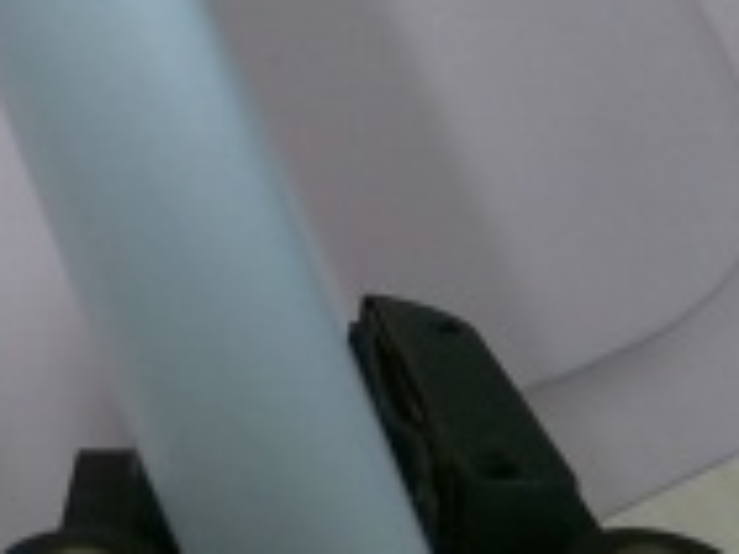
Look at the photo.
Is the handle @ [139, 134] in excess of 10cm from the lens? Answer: no
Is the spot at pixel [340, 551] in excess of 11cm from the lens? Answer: no
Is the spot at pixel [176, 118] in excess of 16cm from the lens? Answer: no
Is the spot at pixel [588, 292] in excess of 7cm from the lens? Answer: yes
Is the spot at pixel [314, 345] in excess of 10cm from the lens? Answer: no
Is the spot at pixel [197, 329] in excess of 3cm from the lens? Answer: yes
